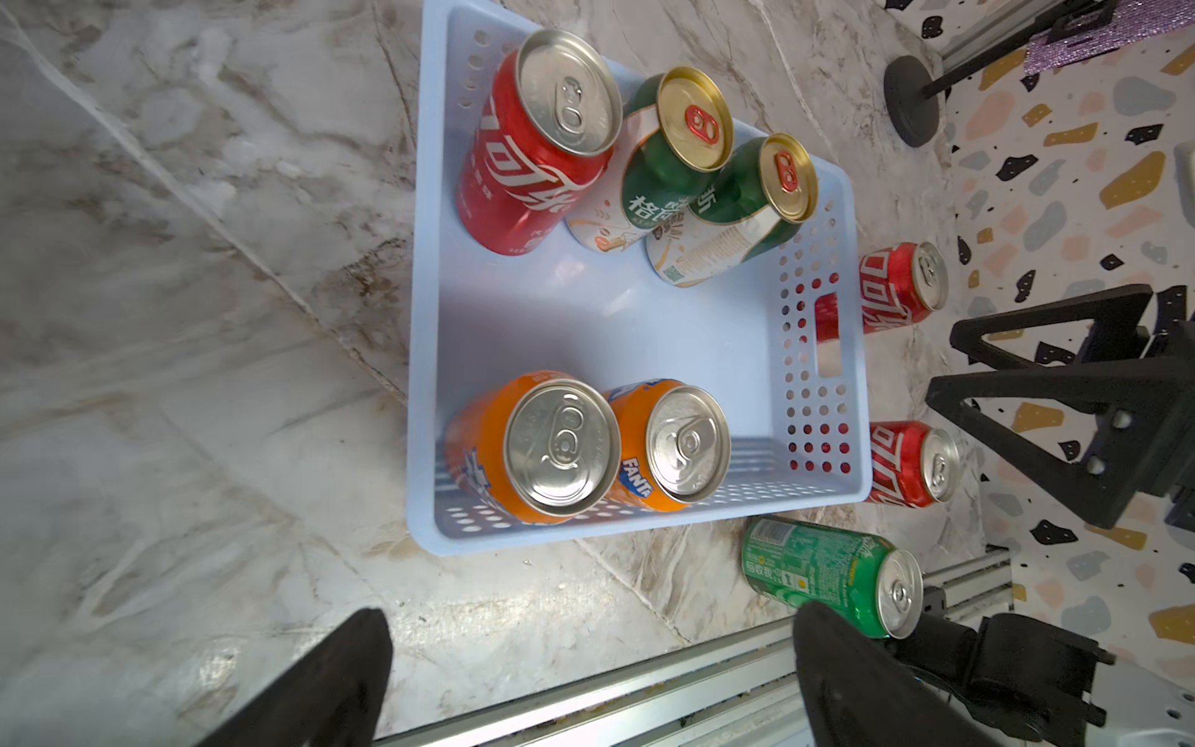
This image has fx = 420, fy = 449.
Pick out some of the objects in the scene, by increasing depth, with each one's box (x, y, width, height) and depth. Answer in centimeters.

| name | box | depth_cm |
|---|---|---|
| orange soda can | [444, 371, 177, 153] | 17.0 |
| red soda can | [456, 29, 166, 226] | 18.3 |
| orange soda can | [604, 379, 127, 133] | 20.0 |
| green soda can | [566, 67, 167, 185] | 21.7 |
| green soda can | [646, 134, 172, 153] | 24.6 |
| green soda can | [743, 518, 180, 121] | 27.5 |
| red soda can | [815, 242, 134, 100] | 32.6 |
| light blue plastic basket | [407, 0, 464, 555] | 39.0 |

